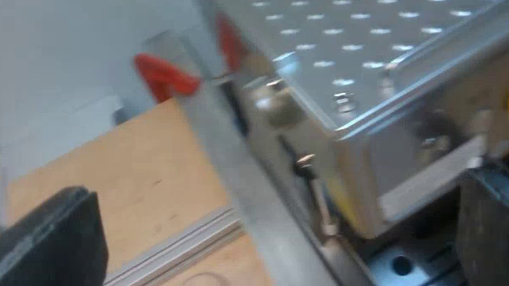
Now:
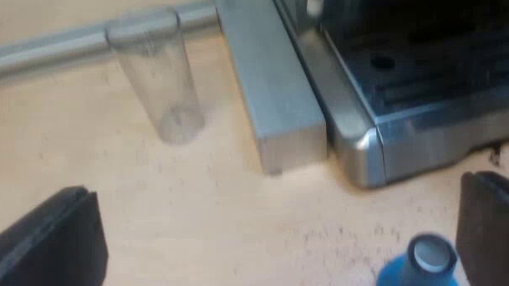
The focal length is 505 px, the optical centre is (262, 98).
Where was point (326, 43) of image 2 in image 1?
[346, 252]
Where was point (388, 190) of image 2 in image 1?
out of view
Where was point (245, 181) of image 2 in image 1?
out of view
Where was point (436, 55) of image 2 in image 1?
[443, 248]
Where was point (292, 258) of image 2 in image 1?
out of view
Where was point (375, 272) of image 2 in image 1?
out of view
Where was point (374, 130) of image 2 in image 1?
out of view
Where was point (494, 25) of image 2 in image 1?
hidden
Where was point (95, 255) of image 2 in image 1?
on the gripper
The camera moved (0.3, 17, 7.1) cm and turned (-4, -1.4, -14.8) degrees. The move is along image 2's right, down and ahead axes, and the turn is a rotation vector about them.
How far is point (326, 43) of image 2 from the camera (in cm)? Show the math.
Match in image 1: (346, 252)
Lens distortion: small
With the camera's turn undone = (346, 252) rotated by (4, 1.4, 14.8) degrees = (320, 233)
Parallax in y = 233 − 43 = 190 px
Pixels from centre = 233 − 98 = 135 px
Depth = (focal length × move down − pixels from centre × move ahead) / parallax = (505 × 17 − 135 × 7.1) / 190 = (8585 − 958.5) / 190 = 7626.5 / 190 = 40.1 cm
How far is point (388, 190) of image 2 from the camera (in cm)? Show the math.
Match in image 1: out of view, so can't triangulate
Estimated depth ≈ 37.4 cm
